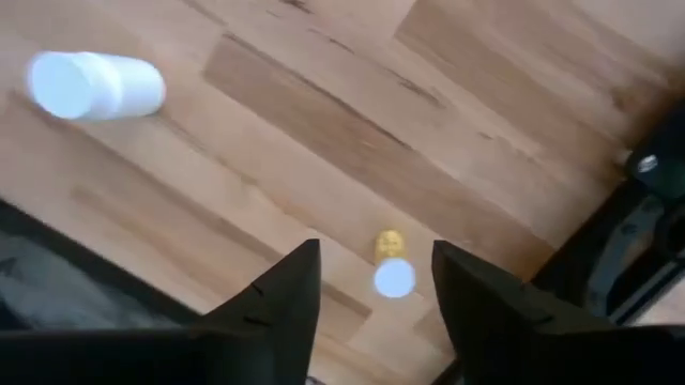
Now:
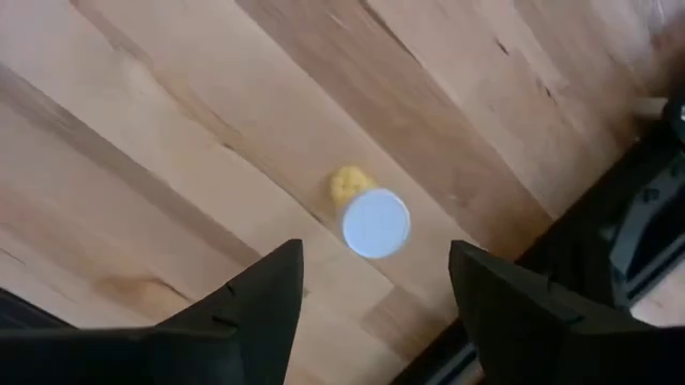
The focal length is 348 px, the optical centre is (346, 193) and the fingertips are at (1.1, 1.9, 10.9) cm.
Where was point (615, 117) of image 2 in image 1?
[596, 166]
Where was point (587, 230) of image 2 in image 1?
[579, 255]
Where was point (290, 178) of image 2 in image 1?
[350, 241]
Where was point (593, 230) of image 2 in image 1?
[585, 255]
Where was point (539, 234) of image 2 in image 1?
[545, 261]
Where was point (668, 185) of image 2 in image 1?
[645, 219]
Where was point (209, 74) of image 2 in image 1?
[295, 188]
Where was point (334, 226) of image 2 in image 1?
[379, 269]
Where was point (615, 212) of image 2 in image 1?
[600, 242]
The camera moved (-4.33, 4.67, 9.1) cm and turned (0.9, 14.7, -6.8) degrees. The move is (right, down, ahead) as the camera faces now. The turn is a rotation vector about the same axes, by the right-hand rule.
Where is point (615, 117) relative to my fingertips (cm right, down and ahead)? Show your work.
Match in image 1: (596, 166)
Lens distortion: small
Without the rotation = (596, 166) rotated by (-0.9, -14.7, 6.8) degrees = (480, 196)
Shift in x = 480 - 615 = -135 px
Pixels from centre = 480 - 346 = 134 px
Depth = (focal length * move right - pixels from centre * move ahead) / shift = (348 * (-4.33) - 134 * 9.1) / (-135) = (-1506.84 - 1219.4) / (-135) = -2726.24 / (-135) = 20.2 cm
Right of the camera: about 15.8 cm
Down from the camera: about -4.5 cm
From the fingertips = (right, down, depth) - fingertips = (15.8, -4.5, 20.2) - (1.1, 1.9, 10.9) = (14.7, -6.4, 9.3) cm
Between the fingers? no
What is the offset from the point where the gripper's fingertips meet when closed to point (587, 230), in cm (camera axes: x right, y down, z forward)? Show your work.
Match in image 1: (579, 255)
Lens distortion: small
Without the rotation = (579, 255) rotated by (-0.9, -14.7, 6.8) degrees = (459, 272)
Shift in x = 459 - 587 = -128 px
Pixels from centre = 459 - 346 = 113 px
Depth = (focal length * move right - pixels from centre * move ahead) / shift = (348 * (-4.33) - 113 * 9.1) / (-128) = (-1506.84 - 1028.3) / (-128) = -2535.14 / (-128) = 19.8 cm
Right of the camera = (x - centre x) * depth / focal length = (587 - 346) * 19.8 / 348 = 13.7 cm
Down from the camera = (y - centre y) * depth / focal length = (230 - 193) * 19.8 / 348 = 2.1 cm
From the fingertips = (right, down, depth) - fingertips = (13.7, 2.1, 19.8) - (1.1, 1.9, 10.9) = (12.6, 0.2, 8.9) cm
Between the fingers? no
